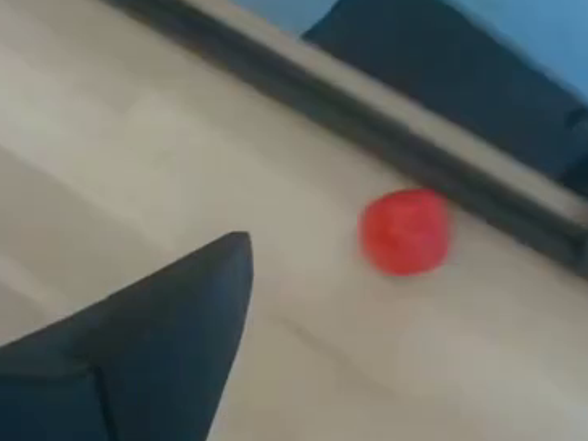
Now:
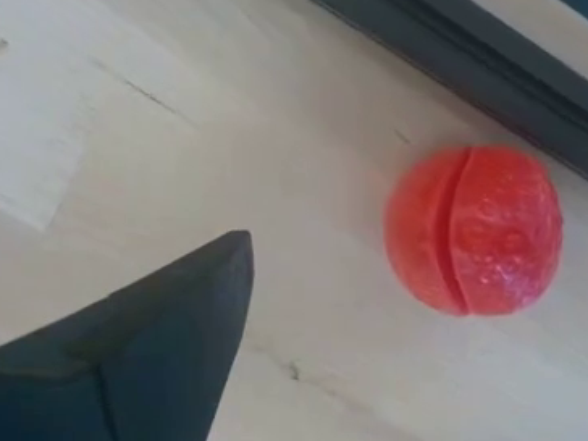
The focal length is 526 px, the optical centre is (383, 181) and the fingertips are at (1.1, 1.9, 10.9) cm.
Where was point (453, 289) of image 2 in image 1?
[391, 263]
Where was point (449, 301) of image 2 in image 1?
[390, 270]
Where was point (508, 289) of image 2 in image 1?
[418, 261]
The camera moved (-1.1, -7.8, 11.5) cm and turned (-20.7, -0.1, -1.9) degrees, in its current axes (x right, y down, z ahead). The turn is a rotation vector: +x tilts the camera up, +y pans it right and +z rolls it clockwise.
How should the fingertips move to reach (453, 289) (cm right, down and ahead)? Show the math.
Same point in image 1: (391, 263)
Lens distortion: small
Without the rotation = (391, 263) rotated by (20.7, 0.1, 1.9) degrees = (392, 71)
Disparity in y = 71 - 289 = -218 px
Pixels from centre = 71 - 181 = -110 px
Depth = (focal length * move down - pixels from centre * move ahead) / disparity = (526 * (-7.8) - (-110) * 11.5) / (-218) = (-4102.8 - (-1265)) / (-218) = -2837.8 / (-218) = 13.0 cm
Right of the camera = (x - centre x) * depth / focal length = (453 - 383) * 13.0 / 526 = 1.7 cm
Down from the camera = (y - centre y) * depth / focal length = (289 - 181) * 13.0 / 526 = 2.7 cm
Offset = (right, down, depth) - fingertips = (1.7, 2.7, 13.0) - (1.1, 1.9, 10.9) = (0.6, 0.8, 2.1) cm
Between the fingers? no
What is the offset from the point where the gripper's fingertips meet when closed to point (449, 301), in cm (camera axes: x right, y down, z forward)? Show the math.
Same point in image 1: (390, 270)
Lens distortion: small
Without the rotation = (390, 270) rotated by (20.7, 0.1, 1.9) degrees = (391, 78)
Disparity in y = 78 - 301 = -223 px
Pixels from centre = 78 - 181 = -103 px
Depth = (focal length * move down - pixels from centre * move ahead) / disparity = (526 * (-7.8) - (-103) * 11.5) / (-223) = (-4102.8 - (-1184.5)) / (-223) = -2918.3 / (-223) = 13.1 cm
Right of the camera = (x - centre x) * depth / focal length = (449 - 383) * 13.1 / 526 = 1.6 cm
Down from the camera = (y - centre y) * depth / focal length = (301 - 181) * 13.1 / 526 = 3.0 cm
Offset = (right, down, depth) - fingertips = (1.6, 3.0, 13.1) - (1.1, 1.9, 10.9) = (0.5, 1.1, 2.2) cm
Between the fingers? no
